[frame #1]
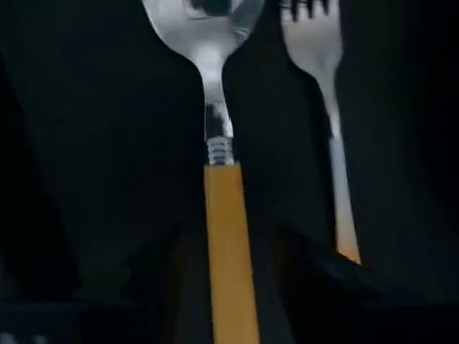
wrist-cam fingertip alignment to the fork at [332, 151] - 0.04 m right and 0.02 m up
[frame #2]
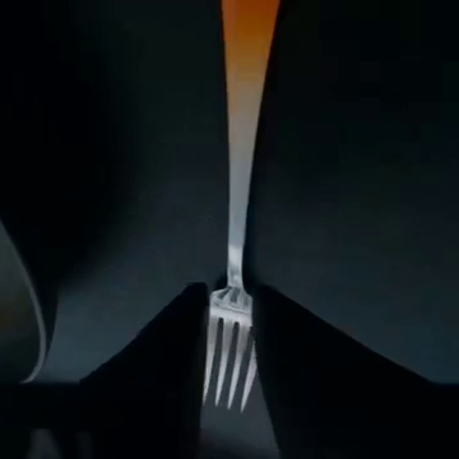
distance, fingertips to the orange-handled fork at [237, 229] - 0.03 m
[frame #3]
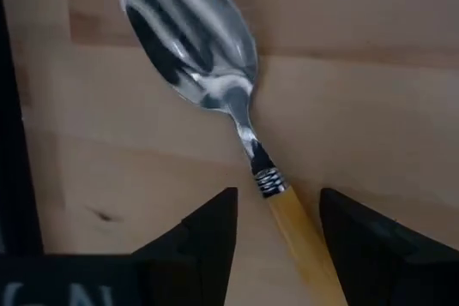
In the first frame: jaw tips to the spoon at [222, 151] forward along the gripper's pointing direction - 0.01 m
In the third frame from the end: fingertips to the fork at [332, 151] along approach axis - 0.03 m
